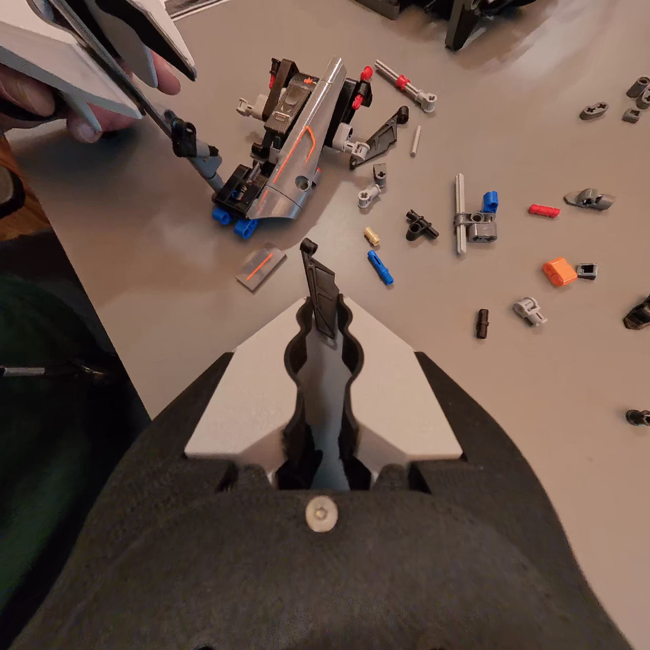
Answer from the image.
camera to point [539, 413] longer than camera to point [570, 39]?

no

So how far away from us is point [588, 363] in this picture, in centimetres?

14.0 centimetres

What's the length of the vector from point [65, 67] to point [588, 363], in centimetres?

26.8 centimetres

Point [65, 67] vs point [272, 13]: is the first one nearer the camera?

yes

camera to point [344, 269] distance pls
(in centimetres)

17.0 centimetres

